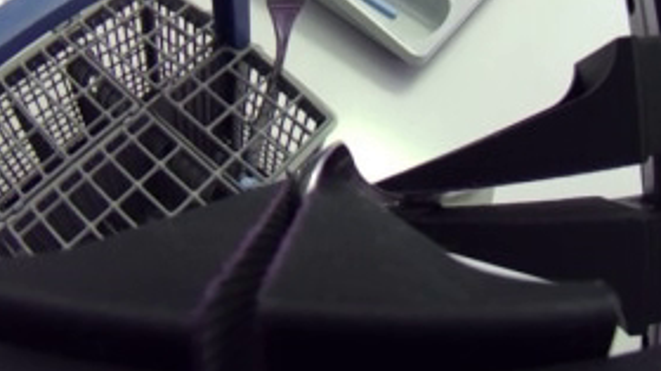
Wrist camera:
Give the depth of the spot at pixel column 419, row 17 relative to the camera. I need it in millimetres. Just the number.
468
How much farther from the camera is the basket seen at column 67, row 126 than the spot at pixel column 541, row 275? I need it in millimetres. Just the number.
114
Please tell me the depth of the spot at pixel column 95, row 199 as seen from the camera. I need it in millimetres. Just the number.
228
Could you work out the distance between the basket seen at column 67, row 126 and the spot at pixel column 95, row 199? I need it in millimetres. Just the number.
42
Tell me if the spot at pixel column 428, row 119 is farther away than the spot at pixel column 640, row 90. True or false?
true
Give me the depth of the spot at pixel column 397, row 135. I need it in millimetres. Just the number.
411
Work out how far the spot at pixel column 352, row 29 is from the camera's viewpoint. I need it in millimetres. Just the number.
453
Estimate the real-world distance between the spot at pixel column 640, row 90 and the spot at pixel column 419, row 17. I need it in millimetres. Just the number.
381
